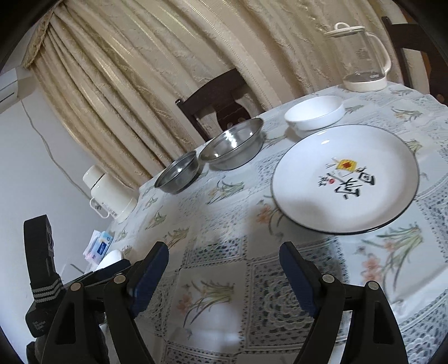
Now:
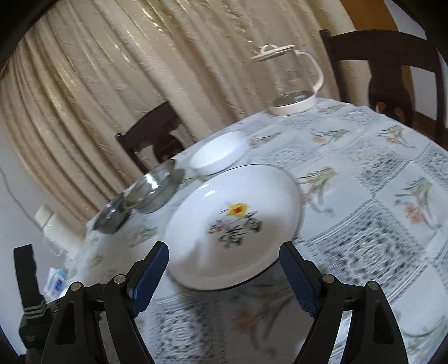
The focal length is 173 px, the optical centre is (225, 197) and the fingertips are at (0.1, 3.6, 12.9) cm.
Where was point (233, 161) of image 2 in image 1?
[334, 120]
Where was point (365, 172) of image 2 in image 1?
[443, 149]
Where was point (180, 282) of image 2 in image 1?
[302, 224]
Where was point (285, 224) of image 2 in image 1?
[401, 180]
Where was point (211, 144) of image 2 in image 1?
[306, 103]
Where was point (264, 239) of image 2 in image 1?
[381, 192]
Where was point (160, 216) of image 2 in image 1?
[246, 172]
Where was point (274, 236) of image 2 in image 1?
[392, 190]
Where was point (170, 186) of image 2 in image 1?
[257, 143]
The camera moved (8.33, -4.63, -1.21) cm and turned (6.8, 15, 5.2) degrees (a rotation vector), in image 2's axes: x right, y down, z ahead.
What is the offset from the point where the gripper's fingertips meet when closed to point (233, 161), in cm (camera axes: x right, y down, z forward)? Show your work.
Same point in image 1: (334, 120)
Lens distortion: too large to triangulate
Depth: about 25.7 cm
Right of the camera = (x - centre x) * depth / focal length = (233 - 225) * 25.7 / 173 = 1.2 cm
Down from the camera = (y - centre y) * depth / focal length = (161 - 197) * 25.7 / 173 = -5.3 cm
From the fingertips = (right, down, depth) - fingertips = (1.2, -5.3, 25.7) - (0.1, 3.6, 12.9) = (1.1, -8.9, 12.8) cm
Between the fingers? no
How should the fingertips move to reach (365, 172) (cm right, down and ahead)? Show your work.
Same point in image 1: (443, 149)
Lens distortion: too large to triangulate
Depth: about 16.6 cm
Right of the camera: about 18.0 cm
Down from the camera: about -3.1 cm
From the fingertips = (right, down, depth) - fingertips = (18.0, -3.1, 16.6) - (0.1, 3.6, 12.9) = (17.9, -6.7, 3.7) cm
Between the fingers? no
